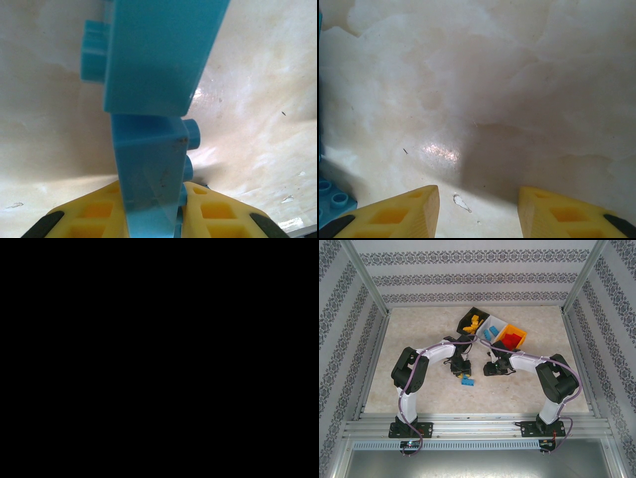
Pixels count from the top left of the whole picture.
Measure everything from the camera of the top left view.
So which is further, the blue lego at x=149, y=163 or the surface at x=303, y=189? the surface at x=303, y=189
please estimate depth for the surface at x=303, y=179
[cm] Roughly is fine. ~17 centimetres
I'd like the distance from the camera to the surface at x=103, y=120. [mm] ~78 millimetres
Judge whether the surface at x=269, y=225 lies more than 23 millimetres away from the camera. yes
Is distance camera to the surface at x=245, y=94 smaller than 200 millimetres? yes
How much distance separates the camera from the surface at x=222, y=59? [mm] ~75 millimetres
